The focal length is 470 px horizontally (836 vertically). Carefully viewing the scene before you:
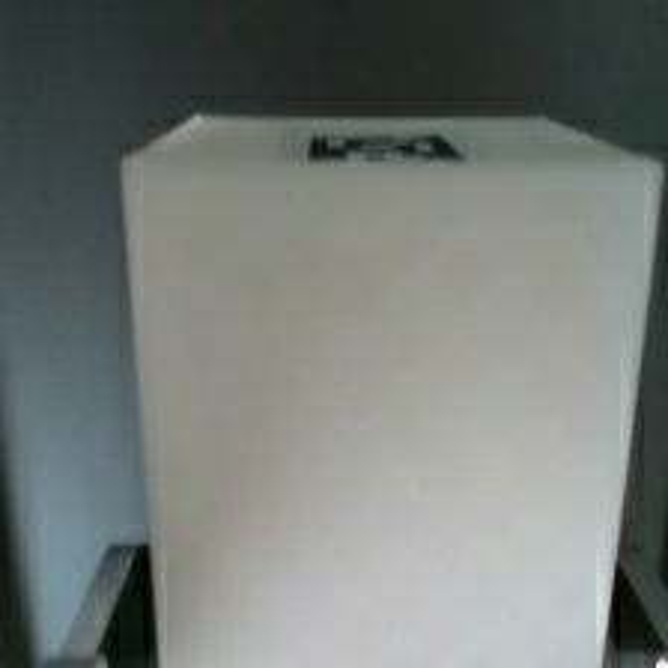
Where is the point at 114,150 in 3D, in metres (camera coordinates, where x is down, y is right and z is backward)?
(-0.041, -0.091, -0.192)

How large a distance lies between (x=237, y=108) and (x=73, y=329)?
92 millimetres

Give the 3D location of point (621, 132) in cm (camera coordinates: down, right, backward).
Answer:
(-4.5, 11.5, -19.2)

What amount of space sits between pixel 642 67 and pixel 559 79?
0.033 meters

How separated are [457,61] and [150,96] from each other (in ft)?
0.401

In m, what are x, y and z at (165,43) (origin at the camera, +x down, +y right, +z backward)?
(-0.062, -0.067, -0.184)

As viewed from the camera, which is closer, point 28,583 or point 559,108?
point 559,108

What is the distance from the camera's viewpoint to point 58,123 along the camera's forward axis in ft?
0.620

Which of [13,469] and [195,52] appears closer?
[195,52]

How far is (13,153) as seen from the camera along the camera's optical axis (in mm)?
191

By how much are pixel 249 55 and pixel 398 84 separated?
59 mm

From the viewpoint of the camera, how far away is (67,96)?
0.614 feet

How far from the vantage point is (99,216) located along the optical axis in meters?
0.197

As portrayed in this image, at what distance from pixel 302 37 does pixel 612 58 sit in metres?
0.123

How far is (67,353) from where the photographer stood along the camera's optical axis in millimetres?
209

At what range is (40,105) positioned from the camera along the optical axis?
18.7 cm

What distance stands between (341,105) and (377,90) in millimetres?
15

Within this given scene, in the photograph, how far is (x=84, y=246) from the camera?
0.654 feet

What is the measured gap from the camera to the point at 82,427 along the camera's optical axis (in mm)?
216

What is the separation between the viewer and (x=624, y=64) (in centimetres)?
18.7
